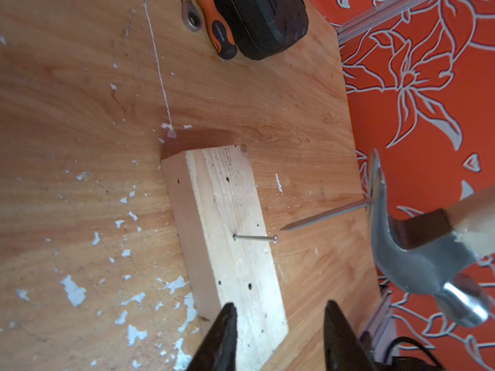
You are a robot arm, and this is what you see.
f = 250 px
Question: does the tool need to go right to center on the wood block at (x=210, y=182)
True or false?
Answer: false

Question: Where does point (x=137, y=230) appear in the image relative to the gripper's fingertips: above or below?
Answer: above

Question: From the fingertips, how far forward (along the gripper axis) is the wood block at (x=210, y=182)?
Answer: roughly 0.135 m

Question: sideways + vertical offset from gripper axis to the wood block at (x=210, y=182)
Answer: left 0.063 m / down 0.021 m

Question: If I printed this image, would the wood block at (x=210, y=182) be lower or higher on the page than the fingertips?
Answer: higher

